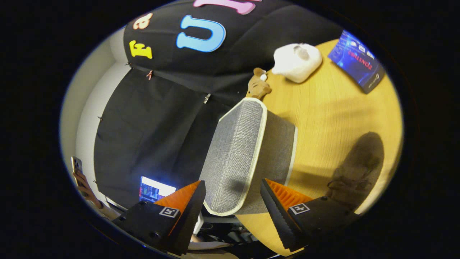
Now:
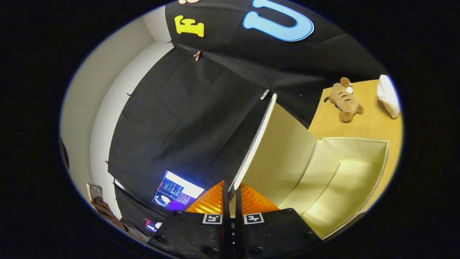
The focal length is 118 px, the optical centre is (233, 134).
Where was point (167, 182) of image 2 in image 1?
[145, 187]
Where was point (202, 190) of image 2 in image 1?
[174, 188]
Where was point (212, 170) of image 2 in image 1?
[178, 170]
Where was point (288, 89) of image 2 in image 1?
[226, 90]
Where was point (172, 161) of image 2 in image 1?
[144, 168]
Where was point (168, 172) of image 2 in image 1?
[143, 178]
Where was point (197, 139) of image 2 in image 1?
[159, 146]
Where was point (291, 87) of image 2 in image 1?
[228, 88]
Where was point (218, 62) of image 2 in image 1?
[167, 78]
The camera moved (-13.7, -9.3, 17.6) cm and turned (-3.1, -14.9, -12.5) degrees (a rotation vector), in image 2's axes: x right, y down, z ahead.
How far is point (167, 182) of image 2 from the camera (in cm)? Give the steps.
Same point in image 1: (145, 187)
Lens distortion: too large to triangulate
Estimated depth ≈ 71.2 cm
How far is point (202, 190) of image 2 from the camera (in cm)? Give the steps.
Same point in image 1: (174, 188)
Lens distortion: too large to triangulate
Estimated depth ≈ 73.9 cm
